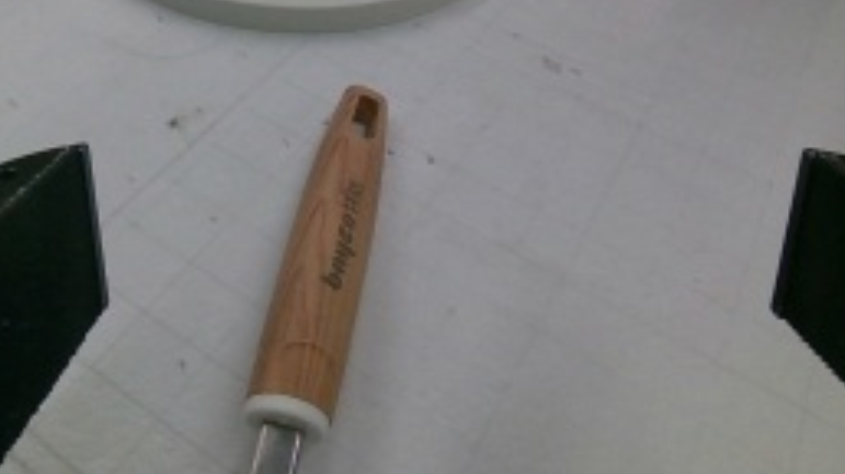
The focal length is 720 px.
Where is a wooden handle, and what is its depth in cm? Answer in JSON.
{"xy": [307, 330], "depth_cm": 17.3}
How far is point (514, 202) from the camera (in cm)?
23.5
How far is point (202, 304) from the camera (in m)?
0.201
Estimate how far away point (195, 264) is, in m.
0.209
